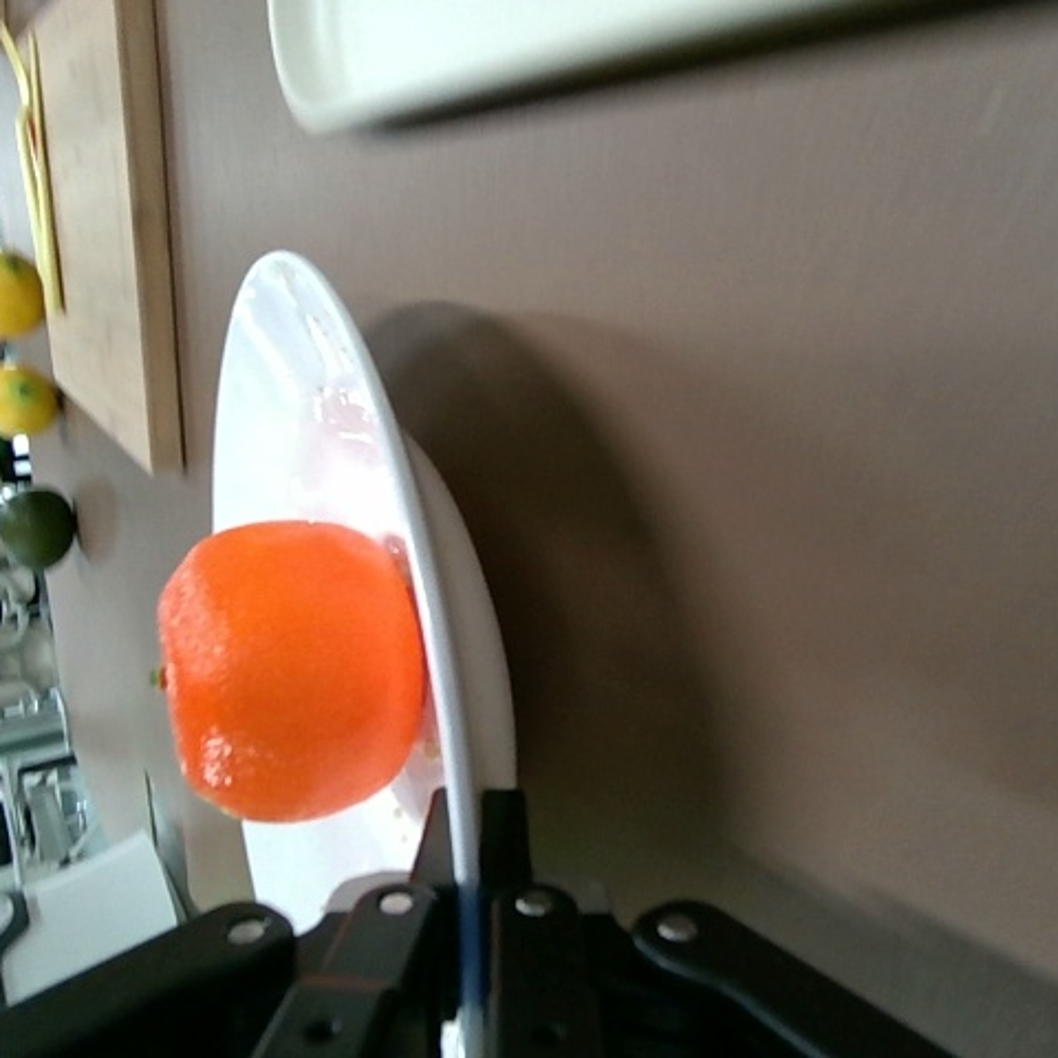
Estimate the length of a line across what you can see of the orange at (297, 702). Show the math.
Actual size ≈ 6.3 cm
Opposite edges: (278, 523), (310, 817)
Apparent size = √((310 - 278)² + (817 - 523)²) = 296 px
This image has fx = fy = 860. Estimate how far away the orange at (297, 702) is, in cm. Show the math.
Distance = focal length · actual size / apparent size = 860 · 6.3 / 296 = 18.3 cm
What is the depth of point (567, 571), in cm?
18.4
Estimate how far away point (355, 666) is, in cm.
17.4
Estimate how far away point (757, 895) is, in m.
0.152
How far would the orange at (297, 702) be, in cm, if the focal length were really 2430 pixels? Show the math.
Distance = focal length · actual size / apparent size = 2430 · 6.3 / 296 = 51.7 cm
